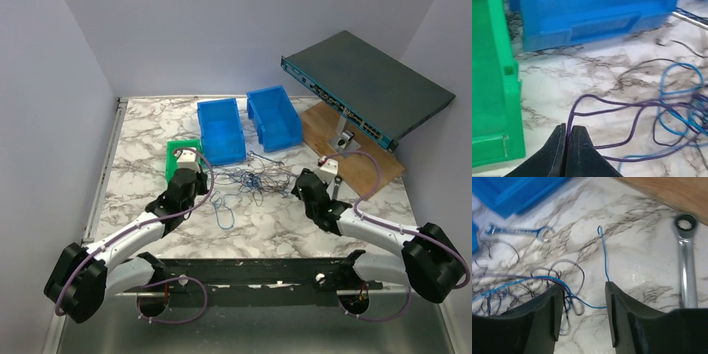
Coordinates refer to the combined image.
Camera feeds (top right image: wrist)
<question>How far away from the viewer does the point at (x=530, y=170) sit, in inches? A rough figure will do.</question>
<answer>About 3 inches</answer>
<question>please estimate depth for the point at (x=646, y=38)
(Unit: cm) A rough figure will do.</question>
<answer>About 33 centimetres</answer>
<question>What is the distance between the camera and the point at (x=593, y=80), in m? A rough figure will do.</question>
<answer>About 0.29 metres</answer>
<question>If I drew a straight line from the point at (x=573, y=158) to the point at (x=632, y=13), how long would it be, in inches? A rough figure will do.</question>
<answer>About 8 inches</answer>
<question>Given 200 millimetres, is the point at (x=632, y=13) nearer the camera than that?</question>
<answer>No</answer>
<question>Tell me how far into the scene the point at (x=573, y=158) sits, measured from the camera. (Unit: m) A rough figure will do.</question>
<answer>About 0.10 metres</answer>
